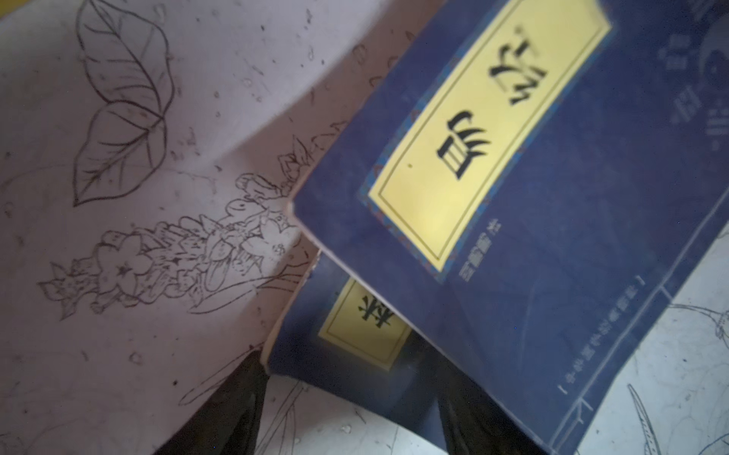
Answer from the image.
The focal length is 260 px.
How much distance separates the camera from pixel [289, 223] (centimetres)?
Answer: The camera is 9.6 centimetres from pixel [289, 223].
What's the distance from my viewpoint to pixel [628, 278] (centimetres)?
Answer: 8.8 centimetres or so.
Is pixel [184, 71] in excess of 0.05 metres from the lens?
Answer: yes
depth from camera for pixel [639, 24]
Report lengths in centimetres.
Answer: Roughly 8.1 centimetres.
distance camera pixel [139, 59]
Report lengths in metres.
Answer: 0.089 metres.
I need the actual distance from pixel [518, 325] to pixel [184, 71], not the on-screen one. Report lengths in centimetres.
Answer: approx 13.8 centimetres
